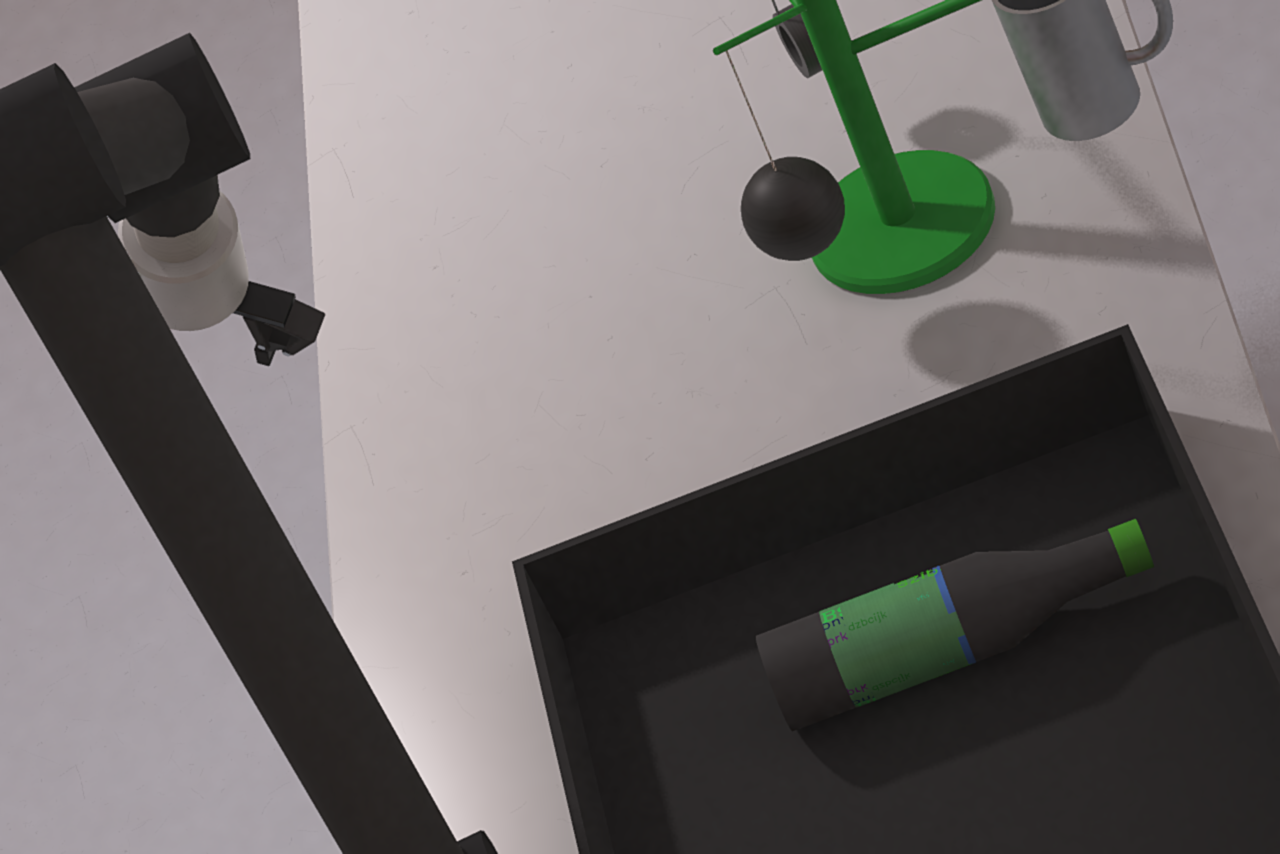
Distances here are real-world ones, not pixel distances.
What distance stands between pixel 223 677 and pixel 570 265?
1182 mm

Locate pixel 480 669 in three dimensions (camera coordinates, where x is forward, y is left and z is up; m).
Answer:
(2.180, 0.100, -0.152)

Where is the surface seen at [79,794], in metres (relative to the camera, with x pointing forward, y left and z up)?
(3.435, 0.553, -0.362)

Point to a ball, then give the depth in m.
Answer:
[792, 208], 2.193 m

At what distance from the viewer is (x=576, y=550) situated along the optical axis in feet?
6.963

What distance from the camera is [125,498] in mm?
3721

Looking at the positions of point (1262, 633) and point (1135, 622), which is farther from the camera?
point (1135, 622)

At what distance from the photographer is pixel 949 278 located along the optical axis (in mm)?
2284

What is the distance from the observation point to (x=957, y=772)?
199.4 cm

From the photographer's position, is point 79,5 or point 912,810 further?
point 79,5

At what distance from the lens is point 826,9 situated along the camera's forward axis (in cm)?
218.8

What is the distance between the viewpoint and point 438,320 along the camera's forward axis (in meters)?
2.426

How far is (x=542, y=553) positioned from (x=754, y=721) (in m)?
0.169

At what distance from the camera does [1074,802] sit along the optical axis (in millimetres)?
1951

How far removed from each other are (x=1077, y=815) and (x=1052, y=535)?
0.700ft

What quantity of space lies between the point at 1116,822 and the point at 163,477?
23.38 inches

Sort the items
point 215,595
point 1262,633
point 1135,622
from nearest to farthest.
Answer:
point 215,595 < point 1262,633 < point 1135,622

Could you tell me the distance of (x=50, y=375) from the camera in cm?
390.9
